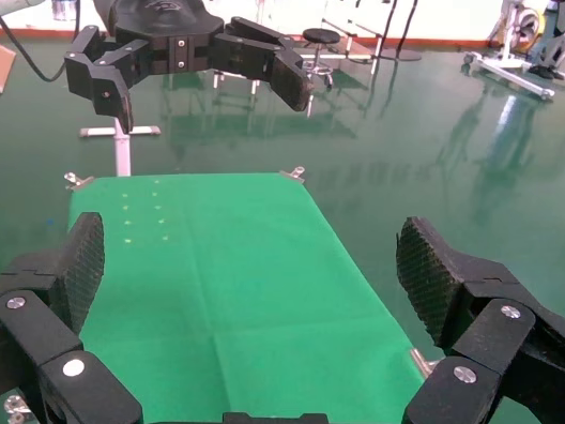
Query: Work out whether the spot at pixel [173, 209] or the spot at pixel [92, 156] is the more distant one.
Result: the spot at pixel [92, 156]
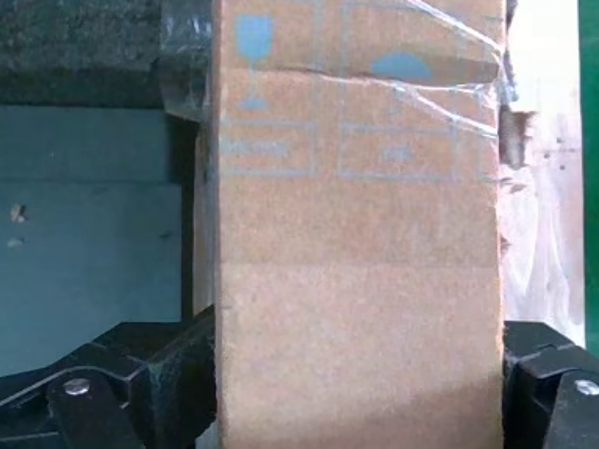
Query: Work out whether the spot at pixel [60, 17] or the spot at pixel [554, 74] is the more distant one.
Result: the spot at pixel [554, 74]
